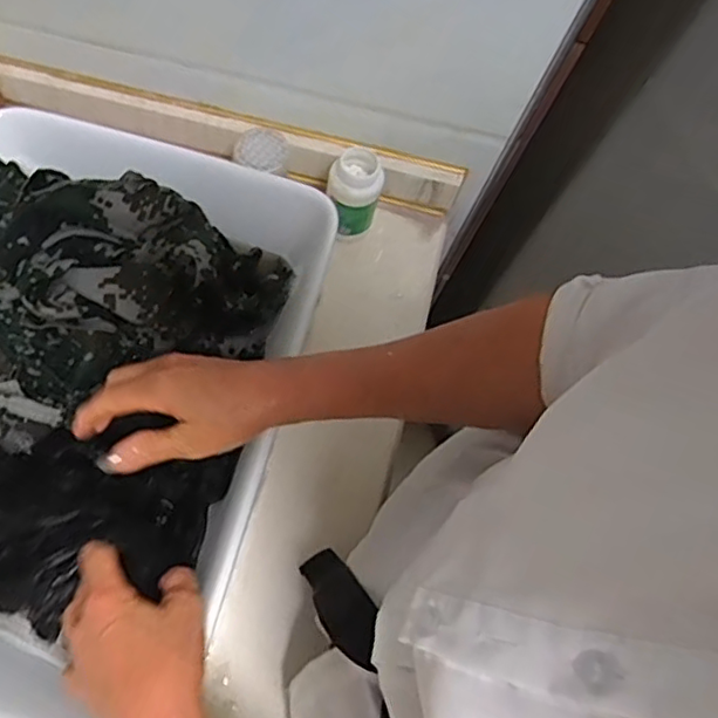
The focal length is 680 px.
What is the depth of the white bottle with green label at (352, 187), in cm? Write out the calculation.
Opposite edges: (368, 148), (339, 235)
Real size: about 9.6 cm
Apparent size = sqrt((368 - 339)^2 + (235 - 148)^2) = 92 px
Distance = focal length * real size / apparent size = 680 * 9.6 / 92 = 71.0 cm
